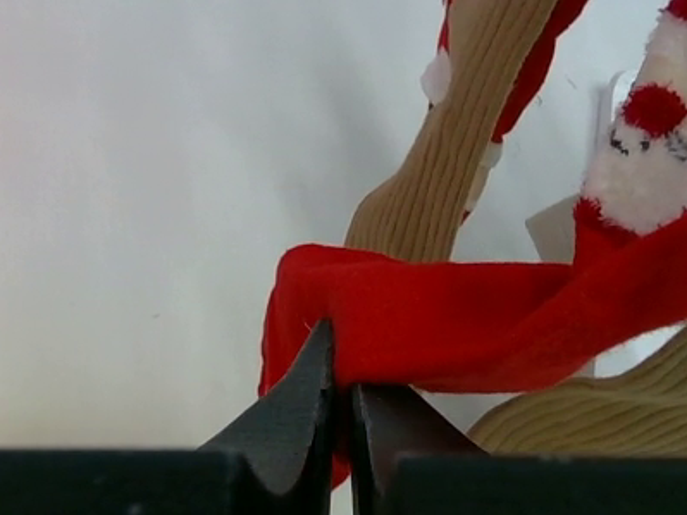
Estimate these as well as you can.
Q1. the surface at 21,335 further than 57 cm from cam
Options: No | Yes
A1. No

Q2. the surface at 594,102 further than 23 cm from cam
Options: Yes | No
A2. Yes

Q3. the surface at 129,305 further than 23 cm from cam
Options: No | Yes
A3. Yes

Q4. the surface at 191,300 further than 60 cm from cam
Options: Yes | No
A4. No

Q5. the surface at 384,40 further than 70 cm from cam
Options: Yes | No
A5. No

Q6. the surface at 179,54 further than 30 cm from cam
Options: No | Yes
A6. Yes

